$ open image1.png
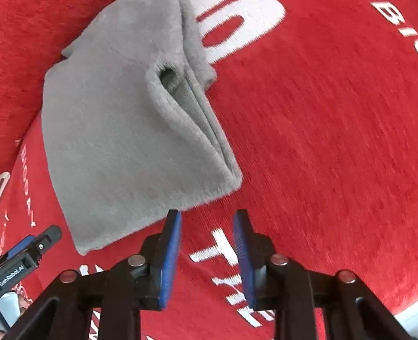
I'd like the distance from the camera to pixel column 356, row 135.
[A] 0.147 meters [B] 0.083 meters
[A]

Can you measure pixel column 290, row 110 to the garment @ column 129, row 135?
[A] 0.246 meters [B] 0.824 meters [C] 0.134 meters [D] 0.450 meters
[C]

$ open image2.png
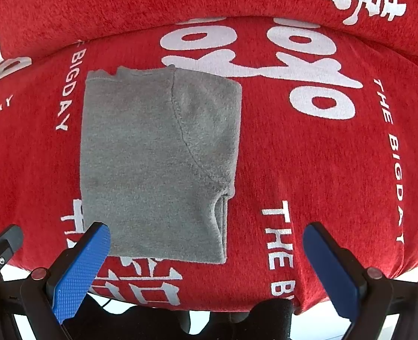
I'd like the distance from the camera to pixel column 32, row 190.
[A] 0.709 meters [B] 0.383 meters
[B]

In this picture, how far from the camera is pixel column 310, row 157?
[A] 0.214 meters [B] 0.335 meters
[B]

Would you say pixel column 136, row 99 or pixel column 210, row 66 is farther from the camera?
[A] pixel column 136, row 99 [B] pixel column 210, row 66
[B]

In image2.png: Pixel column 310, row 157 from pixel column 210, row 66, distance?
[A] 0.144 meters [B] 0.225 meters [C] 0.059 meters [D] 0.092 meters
[B]

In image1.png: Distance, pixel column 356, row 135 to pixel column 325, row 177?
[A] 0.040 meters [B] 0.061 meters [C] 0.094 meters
[A]

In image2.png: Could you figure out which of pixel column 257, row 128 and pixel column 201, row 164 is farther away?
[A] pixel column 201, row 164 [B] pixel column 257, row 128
[B]

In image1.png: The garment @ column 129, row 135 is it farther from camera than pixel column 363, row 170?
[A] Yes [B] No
[A]

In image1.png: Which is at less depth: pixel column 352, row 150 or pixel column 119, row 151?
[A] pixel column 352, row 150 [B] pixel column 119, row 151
[A]

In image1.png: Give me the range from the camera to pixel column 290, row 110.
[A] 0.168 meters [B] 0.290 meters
[A]

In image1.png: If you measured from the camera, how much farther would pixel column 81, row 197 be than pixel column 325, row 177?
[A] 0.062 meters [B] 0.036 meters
[A]

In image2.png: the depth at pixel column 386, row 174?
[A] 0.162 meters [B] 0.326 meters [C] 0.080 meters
[B]

